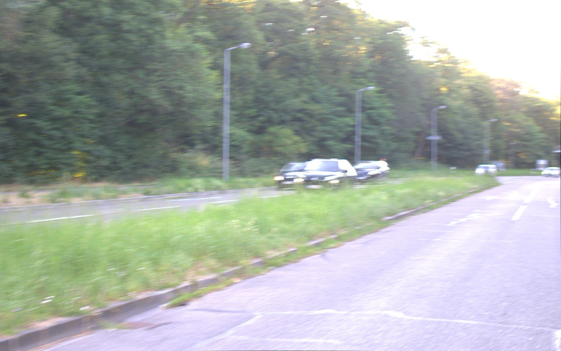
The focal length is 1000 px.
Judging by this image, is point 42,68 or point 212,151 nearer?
point 42,68

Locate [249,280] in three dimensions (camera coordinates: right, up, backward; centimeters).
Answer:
(-39, -141, -1317)

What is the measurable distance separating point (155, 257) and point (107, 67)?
34.8m

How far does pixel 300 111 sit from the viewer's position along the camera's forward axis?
77176 millimetres

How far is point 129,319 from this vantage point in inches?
389

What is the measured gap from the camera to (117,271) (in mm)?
10707

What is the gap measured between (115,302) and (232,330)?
135cm

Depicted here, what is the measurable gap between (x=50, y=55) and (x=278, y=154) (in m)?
36.8

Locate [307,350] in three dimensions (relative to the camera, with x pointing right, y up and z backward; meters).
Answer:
(0.24, -1.48, -8.38)

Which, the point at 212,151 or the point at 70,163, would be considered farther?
the point at 212,151

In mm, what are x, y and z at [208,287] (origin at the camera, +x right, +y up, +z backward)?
(-847, -1381, -12097)

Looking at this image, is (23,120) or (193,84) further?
(193,84)

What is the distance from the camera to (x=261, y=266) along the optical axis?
46.8 ft

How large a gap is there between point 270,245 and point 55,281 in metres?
6.31

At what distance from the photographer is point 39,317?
8.64m

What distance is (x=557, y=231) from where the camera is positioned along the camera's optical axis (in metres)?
23.9

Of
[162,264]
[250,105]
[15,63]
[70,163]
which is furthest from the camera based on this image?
[250,105]

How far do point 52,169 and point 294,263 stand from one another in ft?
90.2

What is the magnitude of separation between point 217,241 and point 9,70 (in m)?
26.4

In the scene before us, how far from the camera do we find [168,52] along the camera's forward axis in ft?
160

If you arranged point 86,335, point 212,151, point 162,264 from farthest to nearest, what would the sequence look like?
point 212,151 → point 162,264 → point 86,335

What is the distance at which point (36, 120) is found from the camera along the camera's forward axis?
128ft

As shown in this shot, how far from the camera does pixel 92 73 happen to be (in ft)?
140
